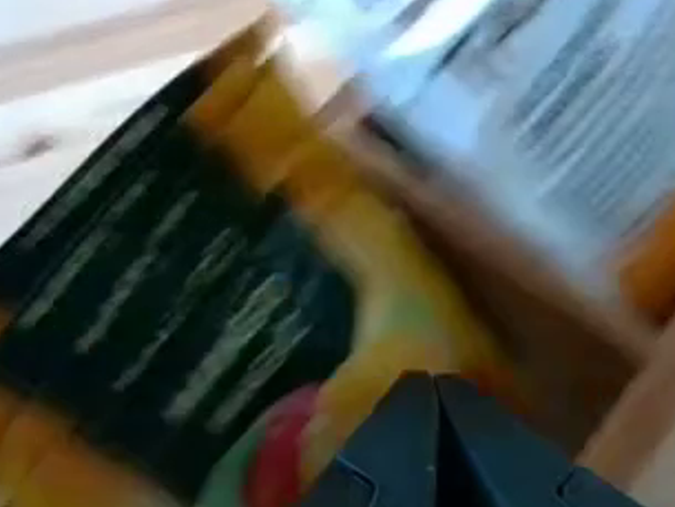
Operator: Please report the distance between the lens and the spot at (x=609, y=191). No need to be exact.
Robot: Looks like 11 centimeters.
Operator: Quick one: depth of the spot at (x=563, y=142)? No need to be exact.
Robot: Roughly 11 centimeters from the viewpoint.
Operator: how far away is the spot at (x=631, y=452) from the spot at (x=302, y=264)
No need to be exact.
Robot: ~6 centimeters
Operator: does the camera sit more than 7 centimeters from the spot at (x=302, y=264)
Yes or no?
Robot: Yes
